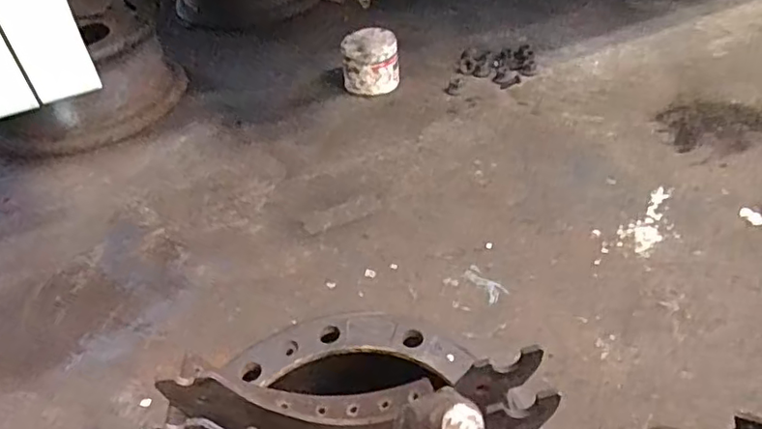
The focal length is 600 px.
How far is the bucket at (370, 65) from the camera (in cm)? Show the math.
Edges: (370, 27), (370, 96)
Real size ≈ 19.8 cm
Size in pixels = 96 - 27 = 69 px
Distance from the camera = focal length · real size / size in pixels = 600 · 19.8 / 69 = 172.2 cm
